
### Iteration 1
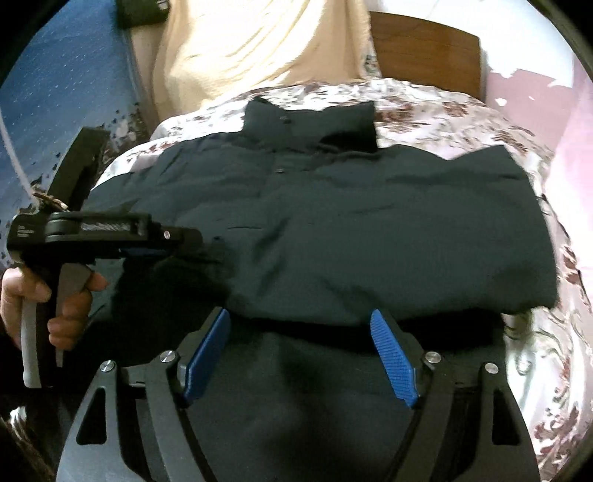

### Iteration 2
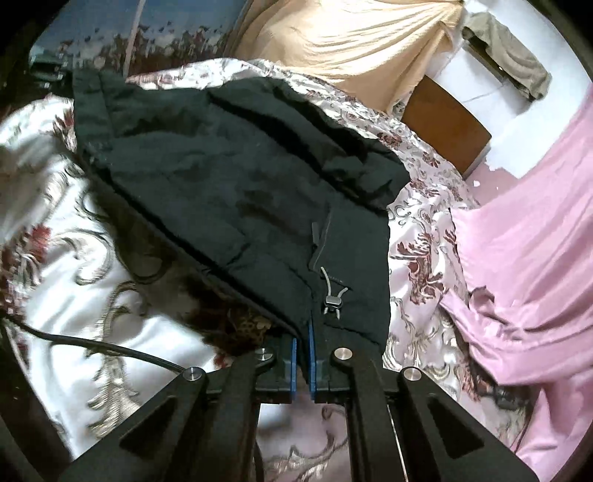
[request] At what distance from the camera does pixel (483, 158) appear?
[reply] Close to 1.258 metres.
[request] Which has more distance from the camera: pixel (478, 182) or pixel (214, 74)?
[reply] Pixel (478, 182), it's more distant.
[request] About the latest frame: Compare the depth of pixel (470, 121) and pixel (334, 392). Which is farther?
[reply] Looks like pixel (470, 121).
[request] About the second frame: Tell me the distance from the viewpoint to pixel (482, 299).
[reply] I'd say 0.376 metres.
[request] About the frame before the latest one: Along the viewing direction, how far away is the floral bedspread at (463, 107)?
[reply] Depth: 0.535 metres.
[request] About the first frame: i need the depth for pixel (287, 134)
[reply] 0.324 metres.
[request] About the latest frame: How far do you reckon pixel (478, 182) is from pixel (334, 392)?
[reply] 1.798 metres or so.
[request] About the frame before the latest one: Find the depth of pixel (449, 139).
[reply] That's 0.408 metres.
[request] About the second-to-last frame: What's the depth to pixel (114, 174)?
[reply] Roughly 0.391 metres from the viewpoint.
